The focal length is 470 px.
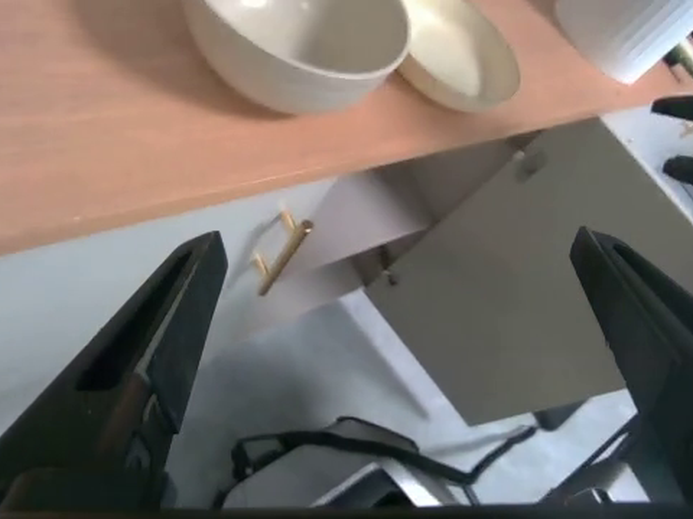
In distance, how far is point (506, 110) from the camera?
408 mm

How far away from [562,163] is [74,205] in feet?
1.94

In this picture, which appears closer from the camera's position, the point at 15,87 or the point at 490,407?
the point at 15,87

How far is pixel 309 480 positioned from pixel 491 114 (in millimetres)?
588

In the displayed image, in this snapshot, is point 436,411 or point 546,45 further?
point 436,411

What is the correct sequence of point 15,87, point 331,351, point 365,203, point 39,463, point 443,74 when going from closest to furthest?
1. point 39,463
2. point 15,87
3. point 443,74
4. point 365,203
5. point 331,351

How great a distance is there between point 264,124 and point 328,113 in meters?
0.04

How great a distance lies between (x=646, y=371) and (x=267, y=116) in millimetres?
242

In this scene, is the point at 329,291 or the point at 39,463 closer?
the point at 39,463

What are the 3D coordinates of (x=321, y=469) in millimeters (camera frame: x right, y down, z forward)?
(-39, 328, 732)

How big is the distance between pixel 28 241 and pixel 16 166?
3.5 cm

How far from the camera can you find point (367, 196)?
2.524ft

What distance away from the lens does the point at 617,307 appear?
11.2 centimetres

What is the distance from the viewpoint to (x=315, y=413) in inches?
39.48

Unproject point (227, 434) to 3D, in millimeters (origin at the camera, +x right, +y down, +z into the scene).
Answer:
(-228, 338, 912)

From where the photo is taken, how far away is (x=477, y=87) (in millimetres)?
407

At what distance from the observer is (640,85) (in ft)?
1.93

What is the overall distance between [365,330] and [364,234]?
46.4cm

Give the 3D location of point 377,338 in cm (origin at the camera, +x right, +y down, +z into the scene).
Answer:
(7.7, 19.2, 114.5)

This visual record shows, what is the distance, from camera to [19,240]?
0.20 m

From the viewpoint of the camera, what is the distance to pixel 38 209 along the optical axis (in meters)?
0.20

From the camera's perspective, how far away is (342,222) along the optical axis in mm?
721

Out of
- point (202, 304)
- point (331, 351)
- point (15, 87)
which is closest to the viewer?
point (202, 304)
